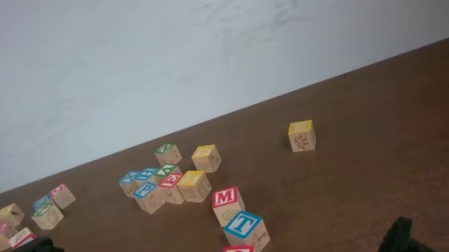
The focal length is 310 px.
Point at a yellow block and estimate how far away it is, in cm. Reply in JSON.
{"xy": [299, 126], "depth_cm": 42.5}
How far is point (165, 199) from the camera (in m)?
0.441
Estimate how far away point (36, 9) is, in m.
0.547
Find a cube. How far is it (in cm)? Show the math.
Position in the image: (245, 229)
Edge pixels: (227, 224), (269, 239)
Apparent size = sqrt((269 - 227)^2 + (239 - 224)^2) = 45 px
Actual size ≈ 4.6 cm
Depth = focal length * actual size / apparent size = 310 * 4.6 / 45 = 31.7 cm
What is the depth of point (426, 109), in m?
0.402
